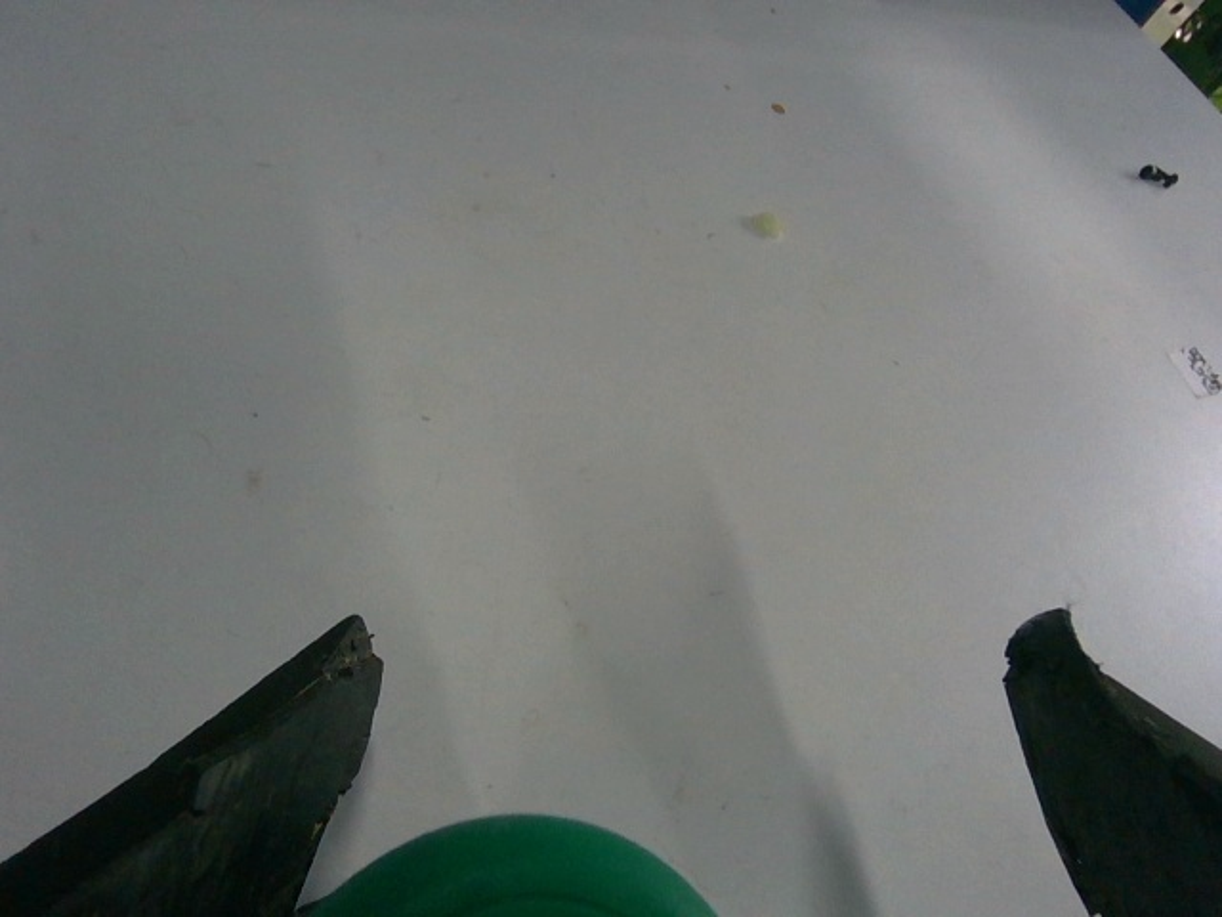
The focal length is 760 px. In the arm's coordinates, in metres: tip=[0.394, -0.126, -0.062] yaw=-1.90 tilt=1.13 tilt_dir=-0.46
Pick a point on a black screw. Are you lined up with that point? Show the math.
Black screw: at (1158, 174)
Spot straight below the gripper: (611, 718)
Error right in the picture ~ 0.217 m
Error up in the picture ~ 0.230 m
Picture right, in the arm's axes = (cos(yaw), sin(yaw)) = (cos(-1.90), sin(-1.90)) = (-0.323, -0.946)
Picture up, in the arm's axes = (-sin(yaw), cos(yaw)) = (0.946, -0.323)
Move = error right * picture right + error up * picture up = 0.217 * (-0.323, -0.946) + 0.230 * (0.946, -0.323) = (0.147, -0.280) m
Target = tip + move = (0.394, -0.126) + (0.147, -0.280) = (0.541, -0.406) m
Distance to move = sqrt(0.147**2 + (-0.280)**2) = 0.316 m
Lined up (within 0.02 m)? 0.316 >= 0.02, so no
